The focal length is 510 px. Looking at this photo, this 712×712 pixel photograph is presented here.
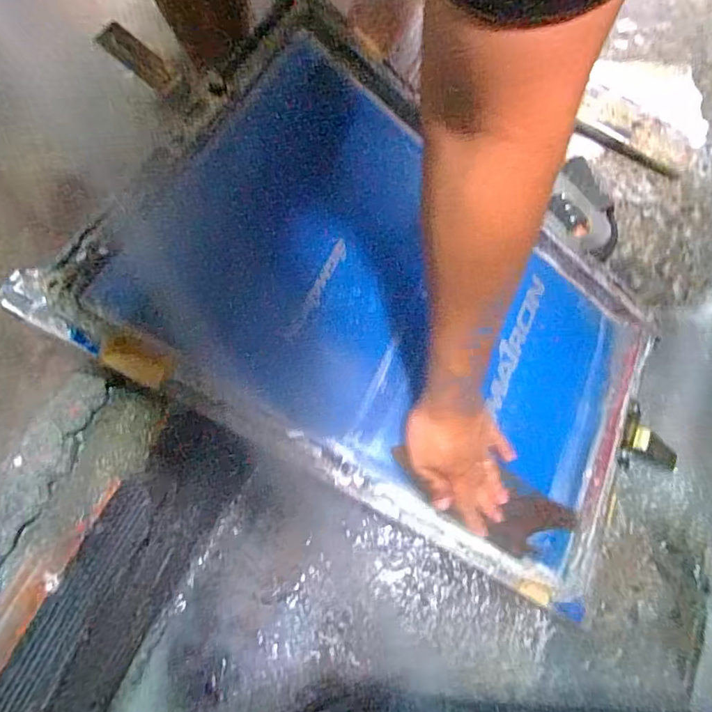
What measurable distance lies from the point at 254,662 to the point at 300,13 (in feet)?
2.197

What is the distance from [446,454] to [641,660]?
0.351 meters

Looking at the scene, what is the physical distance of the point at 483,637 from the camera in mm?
582

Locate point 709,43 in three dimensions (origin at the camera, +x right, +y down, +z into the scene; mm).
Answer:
(674, -596, 897)

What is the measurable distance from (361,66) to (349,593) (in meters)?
0.572

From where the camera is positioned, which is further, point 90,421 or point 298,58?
point 298,58

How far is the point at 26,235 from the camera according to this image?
0.800 m

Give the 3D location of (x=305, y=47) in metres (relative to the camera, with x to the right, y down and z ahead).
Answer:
(-0.048, -0.302, 0.483)

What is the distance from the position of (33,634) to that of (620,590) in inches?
22.71

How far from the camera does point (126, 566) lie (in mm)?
457

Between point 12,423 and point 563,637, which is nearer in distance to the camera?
point 563,637

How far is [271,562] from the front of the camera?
0.612 m

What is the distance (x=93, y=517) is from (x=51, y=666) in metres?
0.122

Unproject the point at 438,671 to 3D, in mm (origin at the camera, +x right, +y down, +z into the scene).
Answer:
(91, 337, 568)

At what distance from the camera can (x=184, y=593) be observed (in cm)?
59.9

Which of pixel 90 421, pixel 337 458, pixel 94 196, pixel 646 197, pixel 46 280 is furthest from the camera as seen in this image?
pixel 94 196

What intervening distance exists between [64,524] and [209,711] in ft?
1.020

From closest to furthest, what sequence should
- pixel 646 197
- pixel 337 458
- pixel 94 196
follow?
pixel 337 458 < pixel 646 197 < pixel 94 196

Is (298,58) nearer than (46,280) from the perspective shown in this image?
No

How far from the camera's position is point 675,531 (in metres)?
0.617

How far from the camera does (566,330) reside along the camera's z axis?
0.633m

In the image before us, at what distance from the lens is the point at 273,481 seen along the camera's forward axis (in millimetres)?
634

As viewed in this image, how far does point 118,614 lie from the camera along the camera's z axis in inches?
18.84
